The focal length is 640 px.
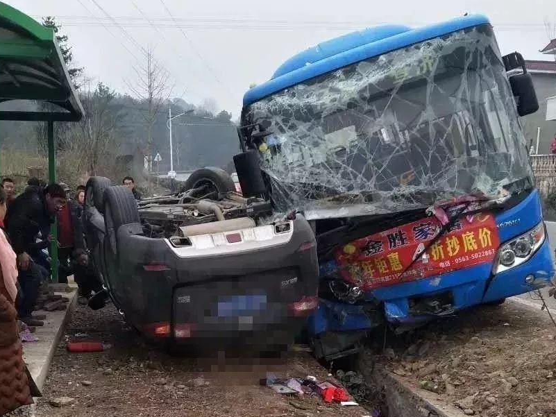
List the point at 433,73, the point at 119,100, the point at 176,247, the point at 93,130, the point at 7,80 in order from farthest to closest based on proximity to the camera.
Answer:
the point at 119,100 → the point at 93,130 → the point at 7,80 → the point at 433,73 → the point at 176,247

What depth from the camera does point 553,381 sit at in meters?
4.99

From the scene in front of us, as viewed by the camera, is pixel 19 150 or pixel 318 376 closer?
pixel 318 376

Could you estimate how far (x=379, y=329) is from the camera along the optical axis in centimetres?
681

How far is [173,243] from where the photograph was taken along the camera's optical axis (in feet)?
16.8

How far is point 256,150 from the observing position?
6257 millimetres

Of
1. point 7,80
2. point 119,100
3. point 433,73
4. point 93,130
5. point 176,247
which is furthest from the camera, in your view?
point 119,100

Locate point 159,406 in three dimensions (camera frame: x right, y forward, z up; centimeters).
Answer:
(-90, 480, -149)

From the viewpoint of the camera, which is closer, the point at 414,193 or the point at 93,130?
the point at 414,193

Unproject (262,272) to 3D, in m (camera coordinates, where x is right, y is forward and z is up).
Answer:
(-0.13, 5.14, -0.51)

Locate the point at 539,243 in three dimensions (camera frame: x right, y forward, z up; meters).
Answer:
(2.38, 5.98, -0.32)

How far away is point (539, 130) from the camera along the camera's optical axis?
4015 centimetres

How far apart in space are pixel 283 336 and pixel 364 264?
43.9 inches

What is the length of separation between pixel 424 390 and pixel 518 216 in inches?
69.4

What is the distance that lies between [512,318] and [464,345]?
955 millimetres

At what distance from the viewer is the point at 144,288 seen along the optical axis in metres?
5.09

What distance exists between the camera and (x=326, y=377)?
19.3 ft

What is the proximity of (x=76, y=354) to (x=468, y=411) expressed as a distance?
3644mm

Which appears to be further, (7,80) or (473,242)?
(7,80)

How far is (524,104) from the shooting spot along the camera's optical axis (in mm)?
6243

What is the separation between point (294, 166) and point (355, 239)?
0.91 meters

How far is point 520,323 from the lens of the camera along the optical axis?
21.5 ft

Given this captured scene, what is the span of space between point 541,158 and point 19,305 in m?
23.6
